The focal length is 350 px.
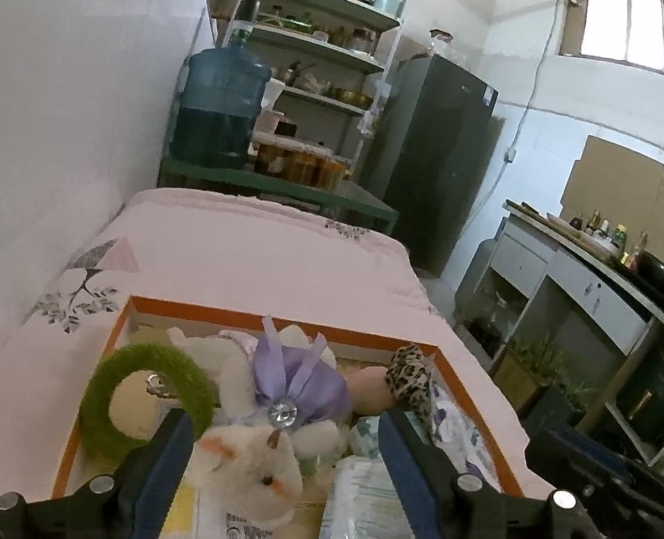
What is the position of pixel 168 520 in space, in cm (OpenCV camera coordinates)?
(-7.6, 11.9, 12.1)

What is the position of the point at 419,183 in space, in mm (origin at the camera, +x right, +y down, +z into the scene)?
(575, -568, 2193)

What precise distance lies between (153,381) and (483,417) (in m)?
0.321

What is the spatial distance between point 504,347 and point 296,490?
1427mm

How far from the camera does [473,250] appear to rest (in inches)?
92.29

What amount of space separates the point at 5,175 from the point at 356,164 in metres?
2.325

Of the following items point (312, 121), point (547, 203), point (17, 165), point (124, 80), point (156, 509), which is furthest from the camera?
point (312, 121)

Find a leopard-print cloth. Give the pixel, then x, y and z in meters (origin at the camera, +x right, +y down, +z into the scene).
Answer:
[411,374], at (0.059, 0.074, 0.239)

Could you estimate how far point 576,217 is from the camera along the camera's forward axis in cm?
155.0

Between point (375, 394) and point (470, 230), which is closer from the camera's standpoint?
point (375, 394)

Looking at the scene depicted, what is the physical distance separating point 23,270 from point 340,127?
7.628ft

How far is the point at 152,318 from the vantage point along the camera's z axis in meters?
0.255

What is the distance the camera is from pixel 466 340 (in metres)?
1.597

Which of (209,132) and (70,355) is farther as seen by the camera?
(209,132)

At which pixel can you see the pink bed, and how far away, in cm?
(247, 255), 46.3 cm

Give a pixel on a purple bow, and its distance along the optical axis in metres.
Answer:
(304, 386), 0.160 metres

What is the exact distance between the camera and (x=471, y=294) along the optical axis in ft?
5.356

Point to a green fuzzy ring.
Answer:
[144, 397]

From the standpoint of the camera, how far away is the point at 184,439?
0.300 feet

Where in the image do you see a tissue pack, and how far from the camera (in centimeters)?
(371,534), 13.3 centimeters

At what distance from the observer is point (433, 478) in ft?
0.242

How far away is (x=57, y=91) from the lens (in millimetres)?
218

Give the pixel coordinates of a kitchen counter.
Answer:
(603,289)
